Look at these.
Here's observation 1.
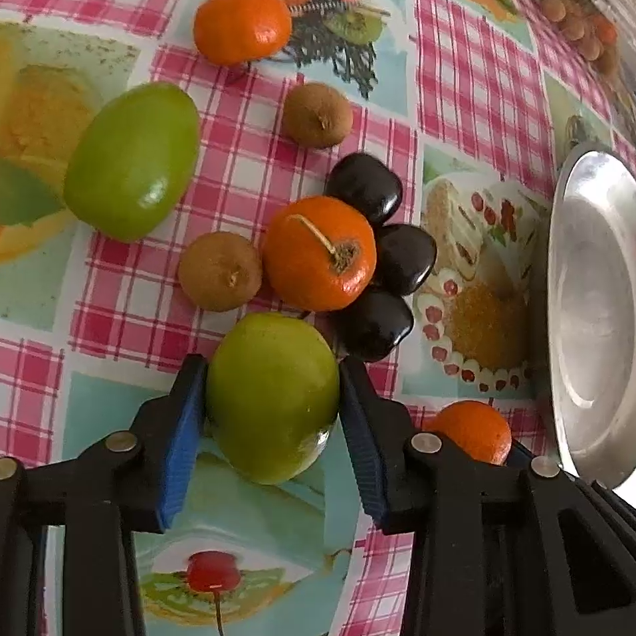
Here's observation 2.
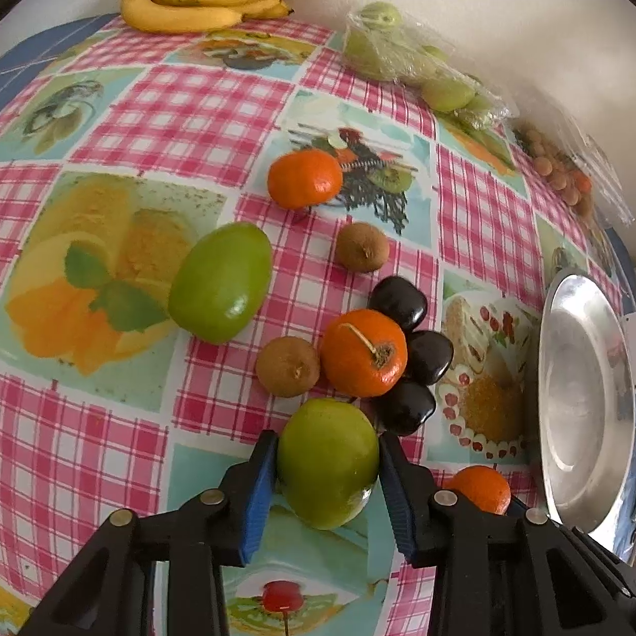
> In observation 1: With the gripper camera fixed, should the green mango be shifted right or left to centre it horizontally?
right
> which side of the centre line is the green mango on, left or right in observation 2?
left
